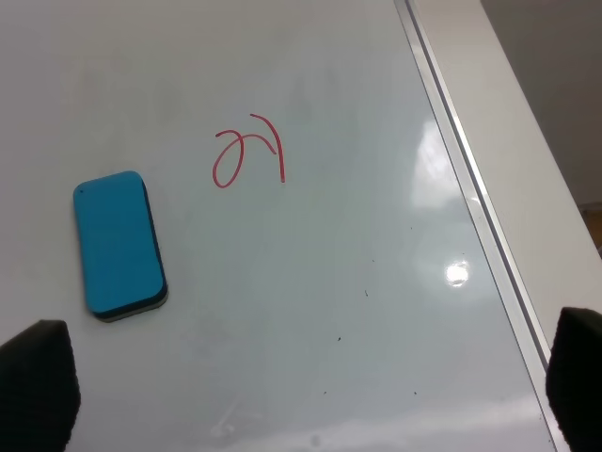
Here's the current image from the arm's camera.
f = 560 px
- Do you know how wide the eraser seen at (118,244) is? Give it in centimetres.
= 5.2
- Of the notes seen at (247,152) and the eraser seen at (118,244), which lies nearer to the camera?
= eraser
